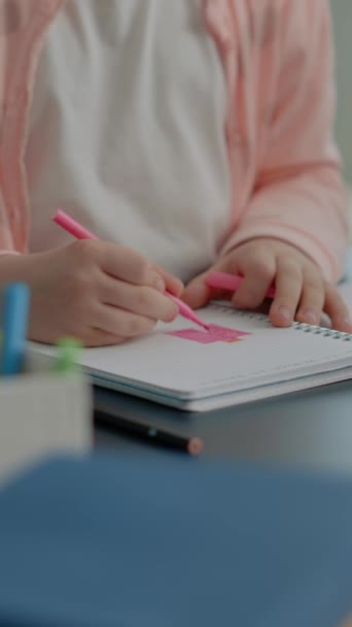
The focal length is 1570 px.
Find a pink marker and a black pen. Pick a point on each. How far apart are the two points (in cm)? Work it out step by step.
Pink marker: at (88, 234), depth ≈ 119.1 cm
Black pen: at (148, 432), depth ≈ 94.4 cm
Difference across the image ≈ 14.0 cm
Depth difference = 119.1 − 94.4 = 24.7 cm
Straight-line distance = √(difference across the image² + depth difference²) = √(14.0² + 24.7²) = 28.4 cm
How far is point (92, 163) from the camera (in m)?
1.38
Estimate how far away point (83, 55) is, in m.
1.37
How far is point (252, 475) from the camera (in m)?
0.76
